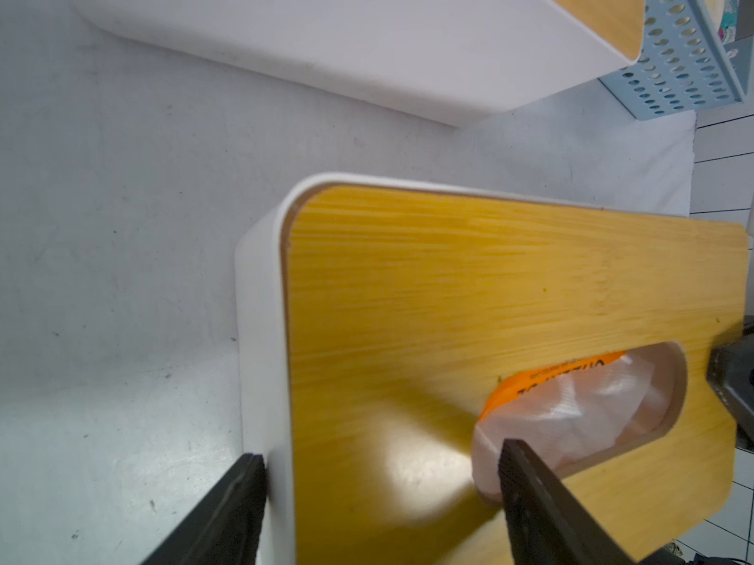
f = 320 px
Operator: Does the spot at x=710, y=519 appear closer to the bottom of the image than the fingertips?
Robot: Yes.
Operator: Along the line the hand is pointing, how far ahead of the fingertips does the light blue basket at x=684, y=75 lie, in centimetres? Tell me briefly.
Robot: That'd be 26.1 cm.
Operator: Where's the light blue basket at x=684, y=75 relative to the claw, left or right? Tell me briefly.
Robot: From what I can see, right.
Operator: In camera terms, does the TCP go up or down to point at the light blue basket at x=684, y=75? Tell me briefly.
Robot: Go up to aim at the light blue basket at x=684, y=75.
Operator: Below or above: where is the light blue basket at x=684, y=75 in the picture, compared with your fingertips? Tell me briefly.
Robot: In the picture, the light blue basket at x=684, y=75 is above the fingertips.
